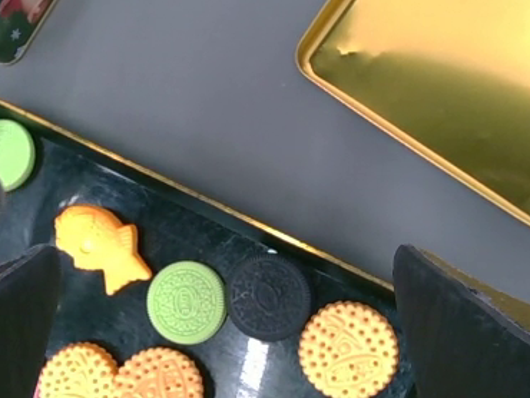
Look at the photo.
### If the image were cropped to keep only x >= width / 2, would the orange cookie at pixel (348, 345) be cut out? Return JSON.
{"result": "no"}

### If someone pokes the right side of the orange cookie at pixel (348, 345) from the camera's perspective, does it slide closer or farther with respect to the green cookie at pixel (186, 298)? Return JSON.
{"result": "closer"}

